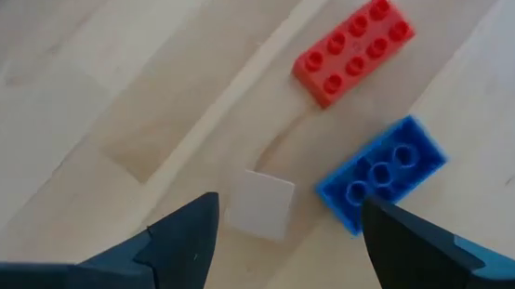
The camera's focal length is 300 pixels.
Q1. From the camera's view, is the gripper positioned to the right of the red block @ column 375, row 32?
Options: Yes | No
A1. No

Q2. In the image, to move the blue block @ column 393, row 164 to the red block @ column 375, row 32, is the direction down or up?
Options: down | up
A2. up

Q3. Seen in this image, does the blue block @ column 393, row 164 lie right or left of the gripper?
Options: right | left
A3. right

